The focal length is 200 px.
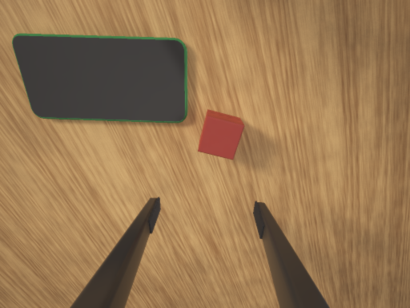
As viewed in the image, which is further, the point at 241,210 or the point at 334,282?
the point at 334,282

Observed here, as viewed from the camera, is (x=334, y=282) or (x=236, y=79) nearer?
(x=236, y=79)

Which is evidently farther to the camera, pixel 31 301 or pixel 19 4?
pixel 31 301

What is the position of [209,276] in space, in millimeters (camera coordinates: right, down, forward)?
(7, 181, 300)

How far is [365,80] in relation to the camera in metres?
0.19

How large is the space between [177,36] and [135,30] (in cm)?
3.7

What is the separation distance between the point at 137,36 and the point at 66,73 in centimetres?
7.4

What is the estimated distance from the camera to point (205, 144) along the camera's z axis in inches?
7.25

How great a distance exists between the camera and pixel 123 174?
0.24 meters

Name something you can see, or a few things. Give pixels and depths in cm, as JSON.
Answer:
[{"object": "phone", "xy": [104, 77], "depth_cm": 18.9}, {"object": "block", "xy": [220, 135], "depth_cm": 18.0}]

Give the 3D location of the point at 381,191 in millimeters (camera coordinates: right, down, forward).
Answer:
(208, 45, 238)

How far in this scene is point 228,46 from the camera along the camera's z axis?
0.18 meters

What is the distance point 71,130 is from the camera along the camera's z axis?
218mm

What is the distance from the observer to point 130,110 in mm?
200

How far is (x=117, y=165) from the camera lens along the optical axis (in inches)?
9.18

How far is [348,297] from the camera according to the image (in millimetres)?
311

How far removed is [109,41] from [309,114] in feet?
0.66

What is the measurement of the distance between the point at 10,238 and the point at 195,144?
29.6cm
